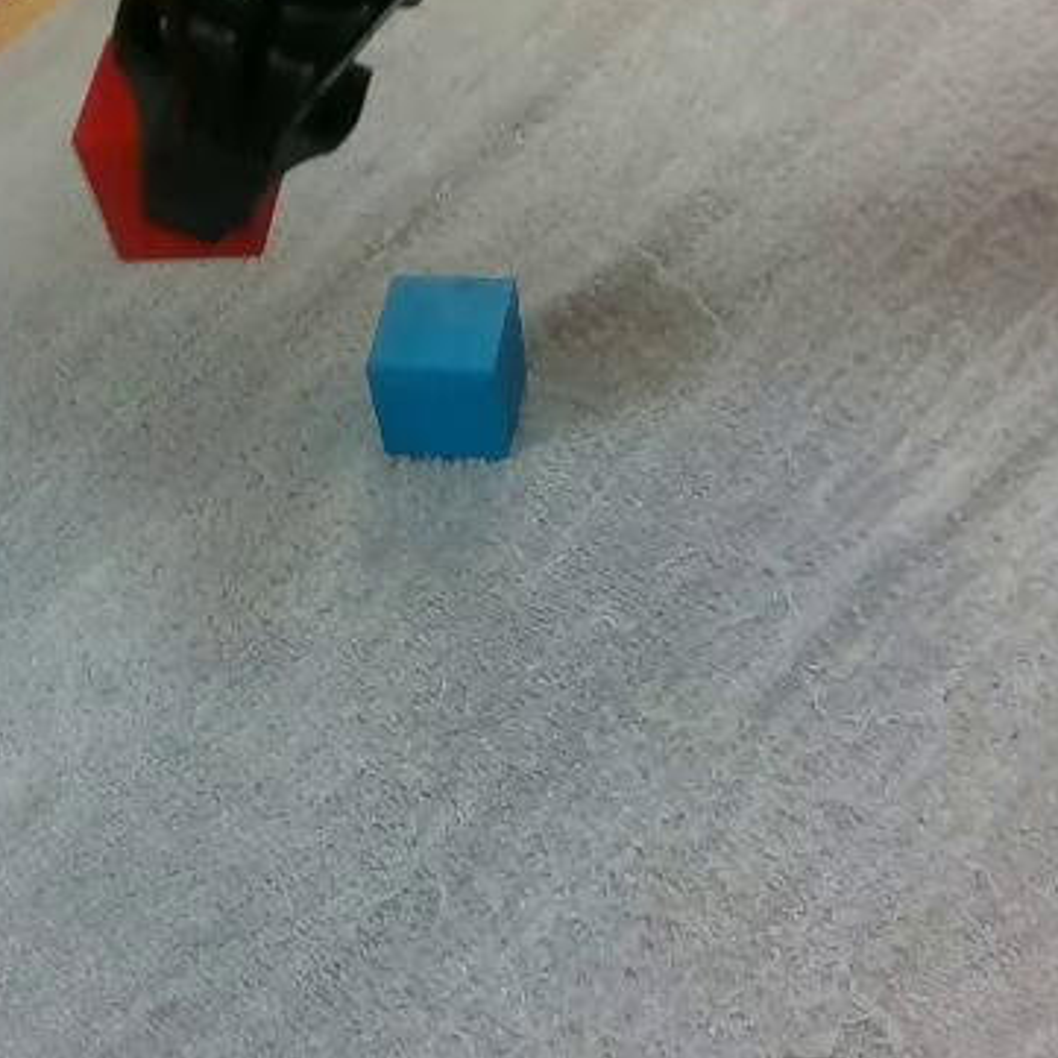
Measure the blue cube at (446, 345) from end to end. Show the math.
Real size ≈ 5.4 cm
Endpoints: (446, 276), (446, 458)
Apparent size = 458 - 276 = 182 px
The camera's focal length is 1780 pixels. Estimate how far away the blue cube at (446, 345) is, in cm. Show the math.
Depth = focal length · real size / apparent size = 1780 · 5.4 / 182 = 52.8 cm
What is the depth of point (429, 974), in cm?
44.1
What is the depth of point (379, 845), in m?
0.466
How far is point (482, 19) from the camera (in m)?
0.673
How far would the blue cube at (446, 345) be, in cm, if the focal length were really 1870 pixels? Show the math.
Depth = focal length · real size / apparent size = 1870 · 5.4 / 182 = 55.5 cm
